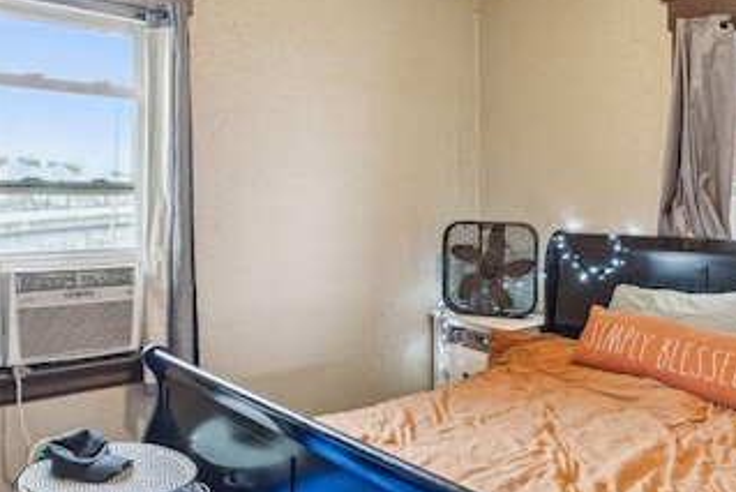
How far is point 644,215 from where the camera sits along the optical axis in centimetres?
320

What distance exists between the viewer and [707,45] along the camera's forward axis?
9.52 ft

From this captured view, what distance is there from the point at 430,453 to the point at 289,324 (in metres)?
1.42

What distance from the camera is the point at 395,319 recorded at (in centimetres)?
365

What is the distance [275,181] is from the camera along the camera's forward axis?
3159mm

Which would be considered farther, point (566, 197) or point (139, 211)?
point (566, 197)

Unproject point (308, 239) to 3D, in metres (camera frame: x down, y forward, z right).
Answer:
(-0.04, 3.29, -0.29)

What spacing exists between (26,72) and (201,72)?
678 millimetres

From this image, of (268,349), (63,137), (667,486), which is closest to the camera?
(667,486)

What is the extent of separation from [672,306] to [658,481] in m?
1.11

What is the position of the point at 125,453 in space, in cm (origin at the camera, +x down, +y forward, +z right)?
(56, 191, -66)

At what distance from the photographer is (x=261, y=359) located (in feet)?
10.4

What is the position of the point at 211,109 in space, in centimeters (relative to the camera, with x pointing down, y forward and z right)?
(-59, 292, -67)

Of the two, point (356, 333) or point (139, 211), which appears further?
point (356, 333)

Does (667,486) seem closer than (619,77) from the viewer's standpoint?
Yes

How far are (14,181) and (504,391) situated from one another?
6.42ft

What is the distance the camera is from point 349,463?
55.3 inches

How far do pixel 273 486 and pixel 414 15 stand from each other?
8.87 feet

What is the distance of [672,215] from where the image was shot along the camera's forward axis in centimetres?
302

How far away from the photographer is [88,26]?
2665 millimetres

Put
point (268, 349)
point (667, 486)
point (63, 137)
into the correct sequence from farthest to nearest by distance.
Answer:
point (268, 349)
point (63, 137)
point (667, 486)

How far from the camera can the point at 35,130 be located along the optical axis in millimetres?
2573

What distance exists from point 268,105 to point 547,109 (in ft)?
4.81
